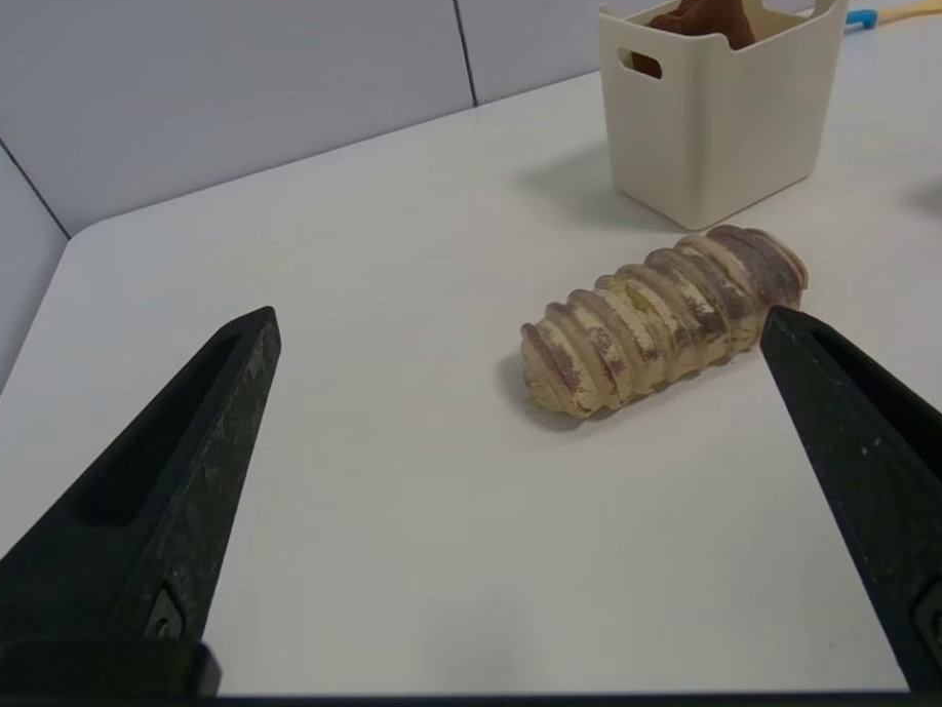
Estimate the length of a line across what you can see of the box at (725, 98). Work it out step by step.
Actual span ≈ 13.2 cm
Edges: (603, 98), (828, 98)
Apparent span = 828 - 603 = 225 px
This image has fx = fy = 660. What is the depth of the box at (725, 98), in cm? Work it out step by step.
Distance from the camera = focal length * actual span / apparent span = 660 * 13.2 / 225 = 38.7 cm
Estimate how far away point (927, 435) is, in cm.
8.9
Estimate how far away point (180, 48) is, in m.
0.550
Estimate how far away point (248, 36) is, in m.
0.557
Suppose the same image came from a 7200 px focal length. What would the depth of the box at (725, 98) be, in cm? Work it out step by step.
Distance from the camera = focal length * actual span / apparent span = 7200 * 13.2 / 225 = 422.4 cm
